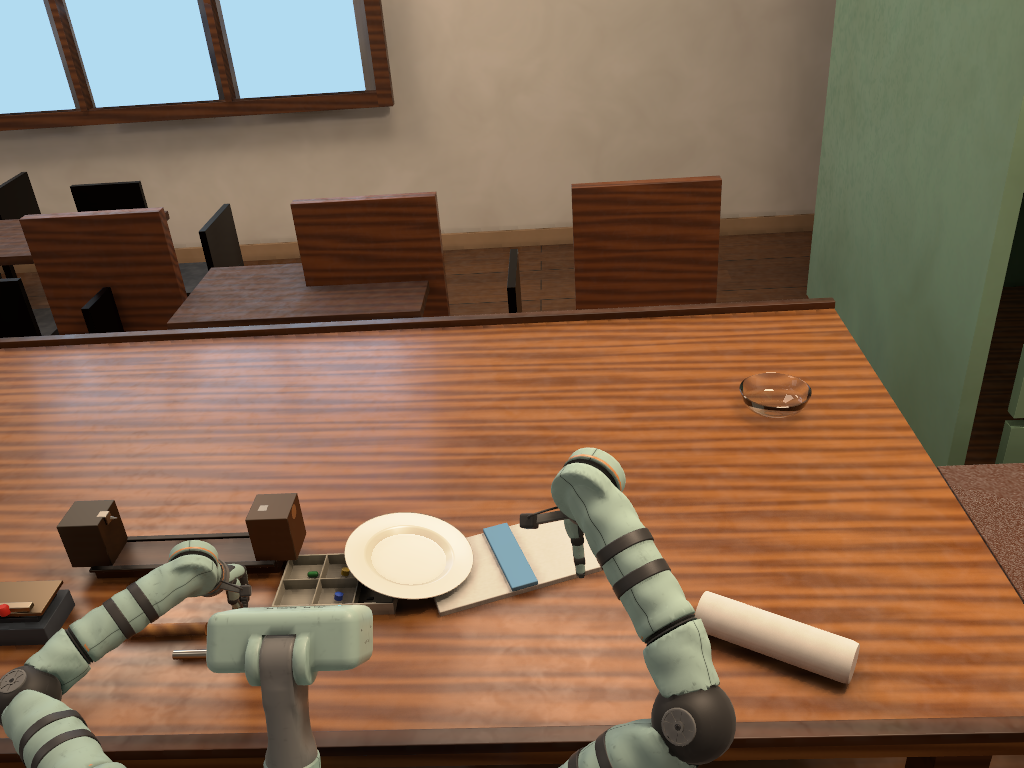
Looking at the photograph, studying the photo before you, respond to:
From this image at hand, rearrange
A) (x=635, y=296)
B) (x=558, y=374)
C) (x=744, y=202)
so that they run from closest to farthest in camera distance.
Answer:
(x=558, y=374), (x=635, y=296), (x=744, y=202)

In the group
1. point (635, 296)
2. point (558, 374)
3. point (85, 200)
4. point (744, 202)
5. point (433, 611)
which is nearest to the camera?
point (433, 611)

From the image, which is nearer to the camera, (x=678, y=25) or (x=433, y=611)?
(x=433, y=611)

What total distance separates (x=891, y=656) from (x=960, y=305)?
142.1cm

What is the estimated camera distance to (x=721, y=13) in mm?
4741

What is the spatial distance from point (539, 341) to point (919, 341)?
125.2 centimetres

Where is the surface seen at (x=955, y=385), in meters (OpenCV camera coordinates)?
(1.266, 0.004, 2.609)

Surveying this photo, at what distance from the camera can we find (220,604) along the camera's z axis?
1682 millimetres

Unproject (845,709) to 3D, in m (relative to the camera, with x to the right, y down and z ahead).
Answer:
(0.506, 0.494, 1.387)

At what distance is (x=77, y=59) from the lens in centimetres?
487.1

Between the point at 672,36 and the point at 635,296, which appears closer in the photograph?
the point at 635,296

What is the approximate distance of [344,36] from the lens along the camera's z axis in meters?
4.74

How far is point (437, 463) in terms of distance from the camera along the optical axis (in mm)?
2029

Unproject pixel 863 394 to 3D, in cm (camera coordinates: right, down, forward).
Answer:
(83.0, 2.5, 215.7)

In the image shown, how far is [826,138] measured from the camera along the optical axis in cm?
374.7

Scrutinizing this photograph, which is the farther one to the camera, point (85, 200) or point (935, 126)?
point (85, 200)

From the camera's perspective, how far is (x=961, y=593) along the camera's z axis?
62.17 inches

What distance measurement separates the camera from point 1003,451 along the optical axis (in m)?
2.59

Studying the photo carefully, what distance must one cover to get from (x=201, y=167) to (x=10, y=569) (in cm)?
386.3

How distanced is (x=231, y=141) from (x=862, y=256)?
11.489 ft

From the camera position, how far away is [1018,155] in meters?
2.23

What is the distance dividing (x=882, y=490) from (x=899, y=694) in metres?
0.53

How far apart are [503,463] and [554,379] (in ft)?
1.25
